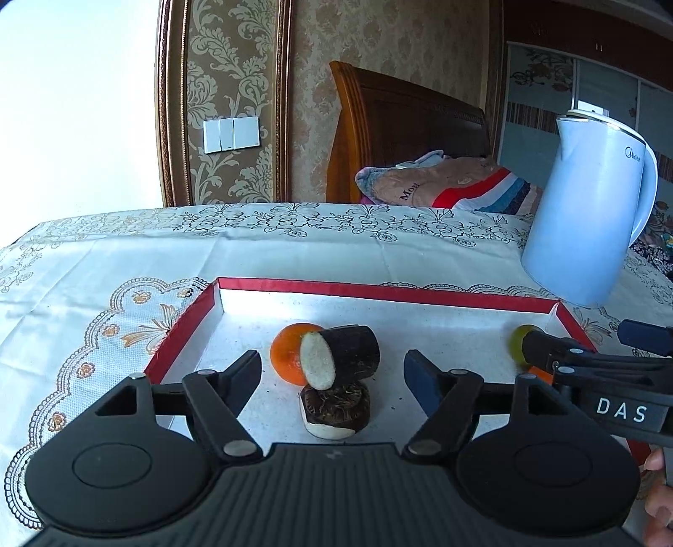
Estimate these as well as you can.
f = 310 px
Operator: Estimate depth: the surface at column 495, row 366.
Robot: About 21.7 centimeters
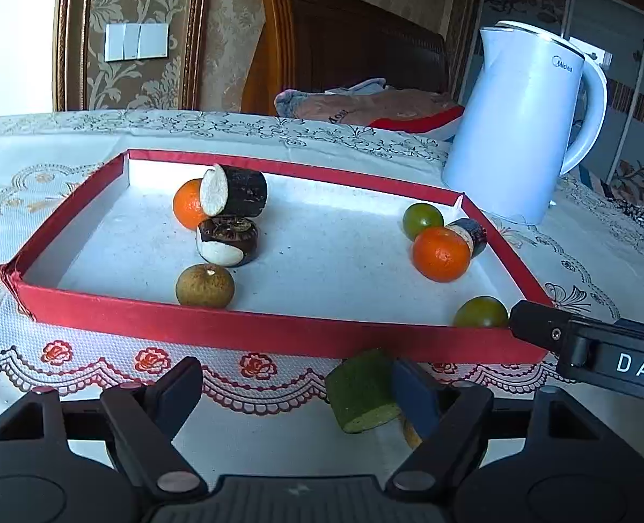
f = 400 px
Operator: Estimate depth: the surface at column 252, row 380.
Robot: About 18.7 centimeters
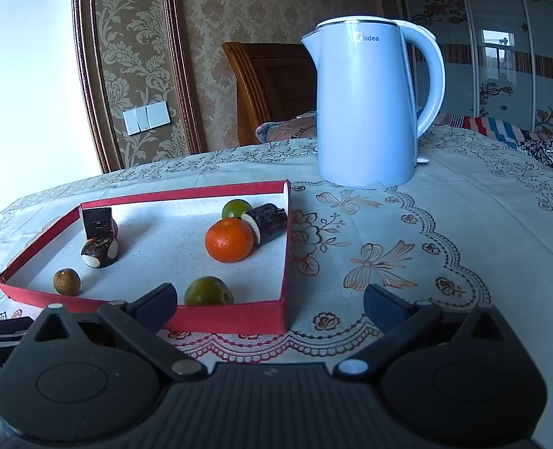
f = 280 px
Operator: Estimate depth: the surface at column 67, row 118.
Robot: About 71.5 centimeters
